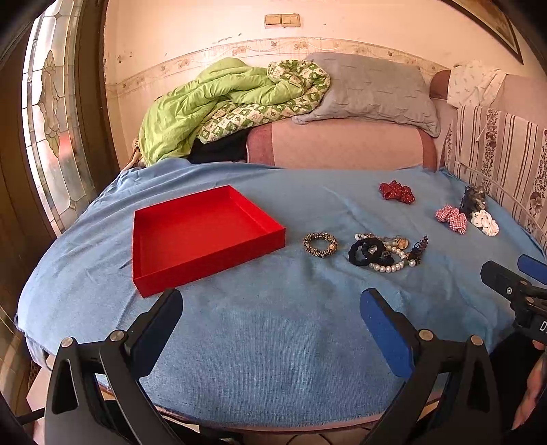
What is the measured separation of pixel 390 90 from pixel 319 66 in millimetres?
315

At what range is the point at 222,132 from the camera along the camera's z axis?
0.723 metres

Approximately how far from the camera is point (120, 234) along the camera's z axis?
1.225 ft

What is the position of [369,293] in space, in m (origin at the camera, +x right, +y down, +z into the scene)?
(0.049, 0.033, 0.094)

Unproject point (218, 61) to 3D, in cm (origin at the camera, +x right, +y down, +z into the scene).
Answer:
(-24.3, -76.5, 71.6)

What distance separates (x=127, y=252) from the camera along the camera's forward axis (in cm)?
32.5

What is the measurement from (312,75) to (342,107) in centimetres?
16.4

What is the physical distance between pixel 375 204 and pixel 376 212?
1.49 inches

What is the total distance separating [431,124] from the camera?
63.4 cm

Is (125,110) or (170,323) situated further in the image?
(125,110)

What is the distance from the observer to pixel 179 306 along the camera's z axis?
0.102 meters

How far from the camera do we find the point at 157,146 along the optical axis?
0.687m

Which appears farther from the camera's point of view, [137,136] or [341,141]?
[137,136]

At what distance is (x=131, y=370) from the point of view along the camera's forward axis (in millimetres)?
47

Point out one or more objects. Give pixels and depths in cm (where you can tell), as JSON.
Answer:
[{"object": "empty red tray", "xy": [191, 260]}, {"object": "blue-covered table", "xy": [274, 342], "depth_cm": 19.5}, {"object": "brown patterned bracelet", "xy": [320, 244]}]

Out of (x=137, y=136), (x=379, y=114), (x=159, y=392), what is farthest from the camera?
(x=137, y=136)

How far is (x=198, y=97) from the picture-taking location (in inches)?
26.21

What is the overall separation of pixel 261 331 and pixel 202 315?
7.2 cm
